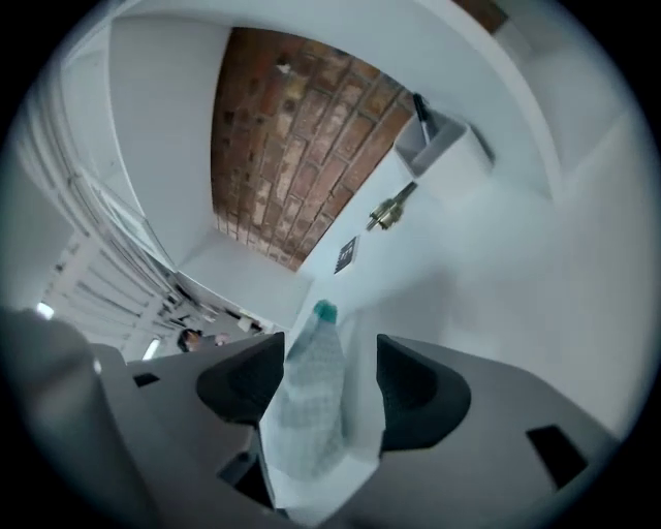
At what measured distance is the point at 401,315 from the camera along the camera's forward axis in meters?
0.171

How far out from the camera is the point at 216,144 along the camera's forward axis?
0.366 meters

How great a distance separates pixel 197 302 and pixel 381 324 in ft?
13.076

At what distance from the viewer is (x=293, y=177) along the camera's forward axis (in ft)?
1.395

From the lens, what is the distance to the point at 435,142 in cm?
15.1

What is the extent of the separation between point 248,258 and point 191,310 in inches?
139.91

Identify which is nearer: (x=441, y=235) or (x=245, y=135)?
(x=441, y=235)

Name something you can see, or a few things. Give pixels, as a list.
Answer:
- pouch (309, 403)

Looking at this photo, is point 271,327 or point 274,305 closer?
point 274,305

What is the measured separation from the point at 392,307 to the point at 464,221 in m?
0.136

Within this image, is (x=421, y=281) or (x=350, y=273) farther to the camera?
(x=350, y=273)

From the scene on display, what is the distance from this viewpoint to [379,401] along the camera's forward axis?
12.9 cm

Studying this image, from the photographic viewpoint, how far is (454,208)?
161mm

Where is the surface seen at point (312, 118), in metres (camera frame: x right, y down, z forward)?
(-0.041, -0.340, 0.293)

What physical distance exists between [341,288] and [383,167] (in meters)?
0.278

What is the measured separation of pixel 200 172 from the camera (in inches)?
13.38

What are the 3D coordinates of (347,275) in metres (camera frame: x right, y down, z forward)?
(0.043, 0.036, 0.366)

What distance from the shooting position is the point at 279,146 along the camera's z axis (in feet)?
1.179
